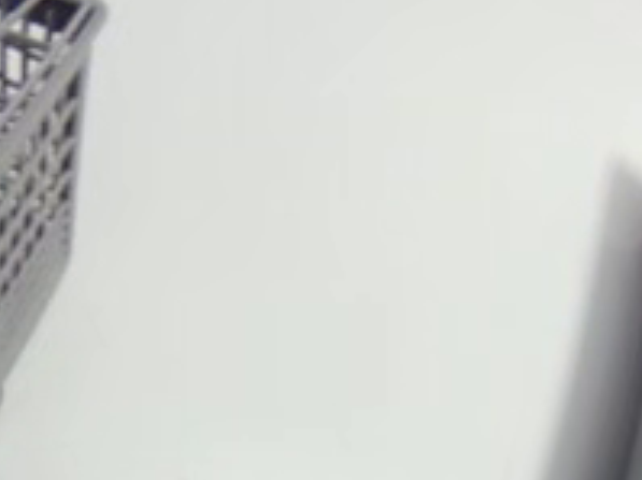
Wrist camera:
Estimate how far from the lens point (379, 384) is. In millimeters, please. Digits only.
271
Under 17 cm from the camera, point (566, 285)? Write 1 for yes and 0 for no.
0
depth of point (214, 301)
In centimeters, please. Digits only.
26.8
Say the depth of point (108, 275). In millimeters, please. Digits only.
260
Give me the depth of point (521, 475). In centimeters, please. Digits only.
27.0
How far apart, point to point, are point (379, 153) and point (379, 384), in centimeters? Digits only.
11.6
